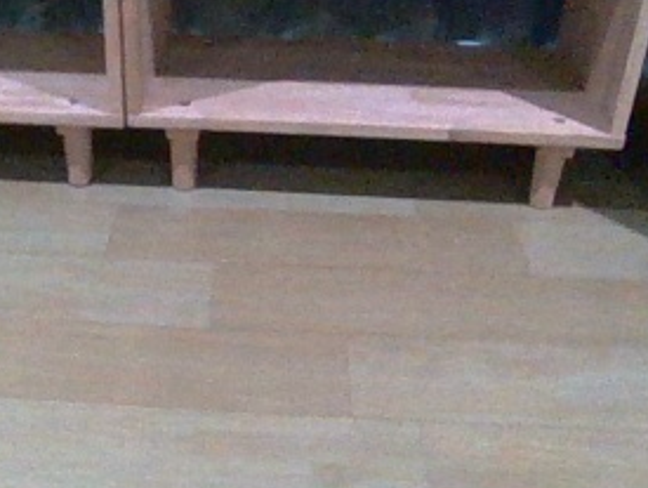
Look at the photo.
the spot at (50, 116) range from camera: 115 centimeters.
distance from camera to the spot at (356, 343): 98 centimeters.
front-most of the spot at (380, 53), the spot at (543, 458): The spot at (543, 458).
